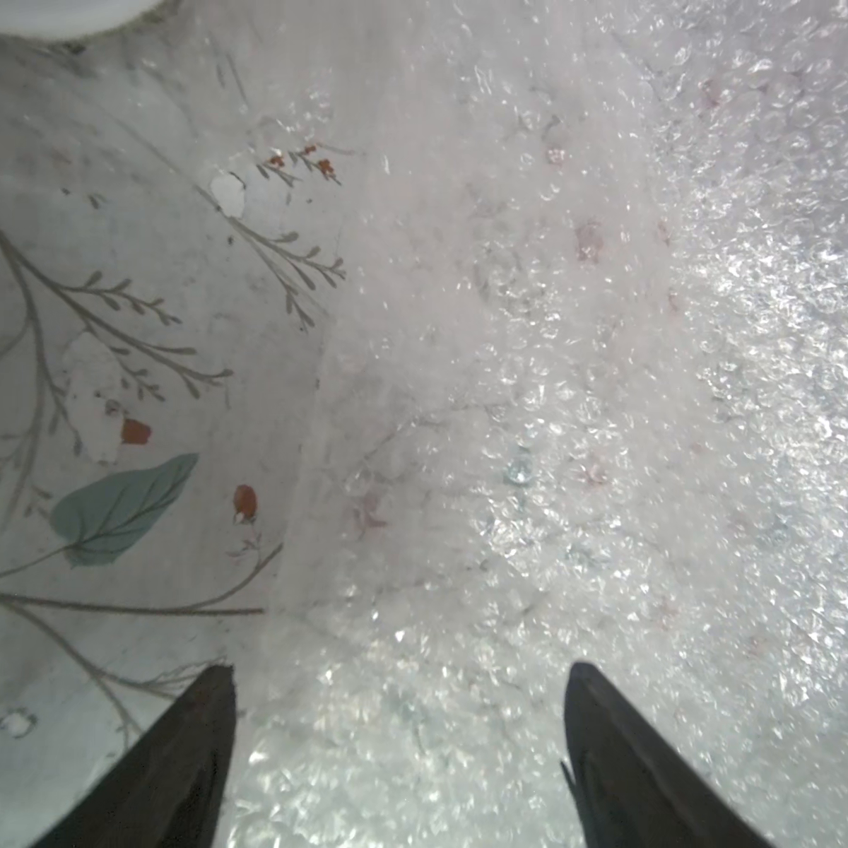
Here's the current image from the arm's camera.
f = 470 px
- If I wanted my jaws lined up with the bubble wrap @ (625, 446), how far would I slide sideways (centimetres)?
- Right by 7.4 cm
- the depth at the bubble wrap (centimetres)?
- Around 16.8 cm
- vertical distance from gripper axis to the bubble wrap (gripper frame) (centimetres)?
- Up by 0.4 cm
